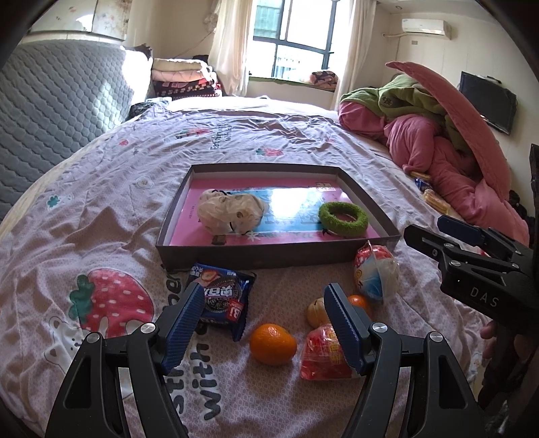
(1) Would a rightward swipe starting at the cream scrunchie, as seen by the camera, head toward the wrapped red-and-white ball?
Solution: Yes.
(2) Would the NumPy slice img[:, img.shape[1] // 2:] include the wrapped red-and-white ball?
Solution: Yes.
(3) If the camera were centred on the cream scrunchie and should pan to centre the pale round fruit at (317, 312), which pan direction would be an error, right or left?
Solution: Left.
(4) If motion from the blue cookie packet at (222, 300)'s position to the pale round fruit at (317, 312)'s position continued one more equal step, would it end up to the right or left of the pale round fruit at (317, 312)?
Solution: Right.
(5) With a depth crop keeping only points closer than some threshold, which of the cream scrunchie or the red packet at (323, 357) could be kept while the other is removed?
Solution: The red packet.
